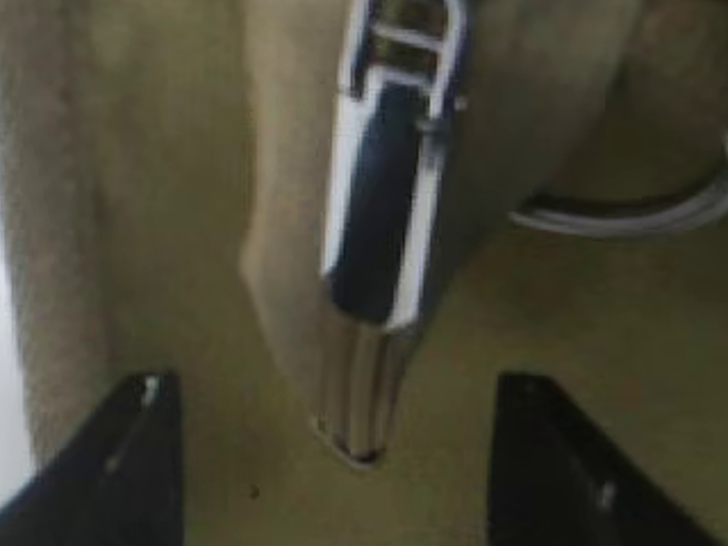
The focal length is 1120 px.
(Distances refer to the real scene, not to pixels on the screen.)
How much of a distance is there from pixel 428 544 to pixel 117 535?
0.076 m

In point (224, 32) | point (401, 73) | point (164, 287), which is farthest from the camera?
point (164, 287)

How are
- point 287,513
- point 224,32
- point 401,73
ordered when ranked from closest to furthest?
point 401,73 < point 224,32 < point 287,513

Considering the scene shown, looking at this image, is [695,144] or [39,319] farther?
[39,319]

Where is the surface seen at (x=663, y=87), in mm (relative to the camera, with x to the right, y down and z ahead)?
(24, -15, 91)

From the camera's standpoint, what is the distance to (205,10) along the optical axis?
10.9 centimetres

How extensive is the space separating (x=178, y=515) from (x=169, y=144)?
0.039 meters

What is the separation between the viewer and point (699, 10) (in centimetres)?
8.8

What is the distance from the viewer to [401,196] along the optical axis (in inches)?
3.62

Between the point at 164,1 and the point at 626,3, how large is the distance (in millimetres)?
48

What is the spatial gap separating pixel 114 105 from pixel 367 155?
40 millimetres

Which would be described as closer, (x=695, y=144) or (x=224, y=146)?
(x=695, y=144)

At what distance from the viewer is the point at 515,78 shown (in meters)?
0.087

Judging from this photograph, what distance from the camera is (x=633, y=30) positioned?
87 mm

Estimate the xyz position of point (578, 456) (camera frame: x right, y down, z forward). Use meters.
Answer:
(0.018, 0.016, 0.100)

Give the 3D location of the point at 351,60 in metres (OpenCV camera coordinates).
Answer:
(-0.001, -0.017, 0.087)

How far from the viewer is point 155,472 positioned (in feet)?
0.341

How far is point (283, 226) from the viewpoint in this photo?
110 millimetres

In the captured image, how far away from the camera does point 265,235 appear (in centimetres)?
11.3

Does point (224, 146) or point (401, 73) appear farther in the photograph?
point (224, 146)

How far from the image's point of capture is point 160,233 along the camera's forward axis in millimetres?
130

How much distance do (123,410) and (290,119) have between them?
3.2 cm
